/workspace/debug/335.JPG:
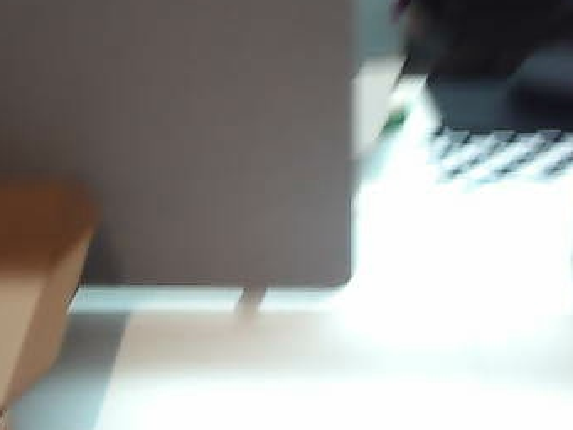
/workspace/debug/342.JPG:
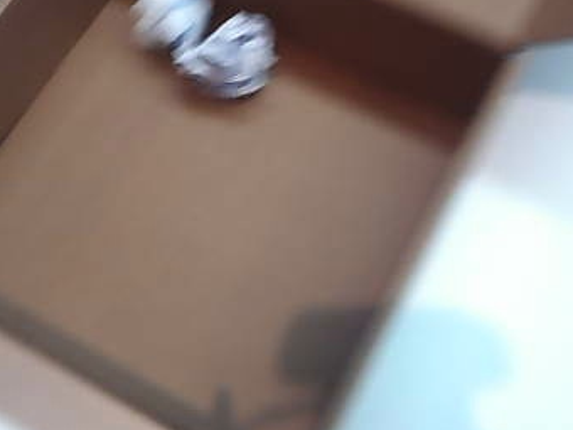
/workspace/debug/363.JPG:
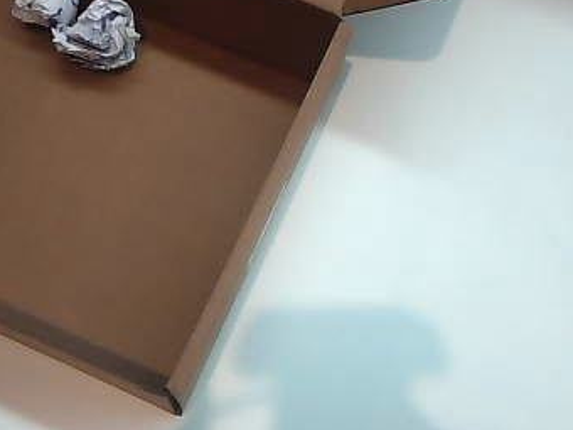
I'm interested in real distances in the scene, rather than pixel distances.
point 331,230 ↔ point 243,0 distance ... 12.0 centimetres.
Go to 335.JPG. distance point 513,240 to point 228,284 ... 34.1 centimetres.
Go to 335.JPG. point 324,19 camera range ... 60.1 centimetres.
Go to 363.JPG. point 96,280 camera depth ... 36.0 centimetres.
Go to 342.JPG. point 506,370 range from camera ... 32.4 centimetres.
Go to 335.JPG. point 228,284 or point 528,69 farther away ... Point 528,69.
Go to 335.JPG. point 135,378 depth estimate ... 66.3 centimetres.
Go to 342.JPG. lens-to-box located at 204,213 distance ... 34.5 centimetres.
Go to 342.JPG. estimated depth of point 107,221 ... 34.4 centimetres.
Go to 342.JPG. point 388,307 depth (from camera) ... 27.4 centimetres.
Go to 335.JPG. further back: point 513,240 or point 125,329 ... Point 513,240.
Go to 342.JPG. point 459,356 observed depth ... 32.6 centimetres.
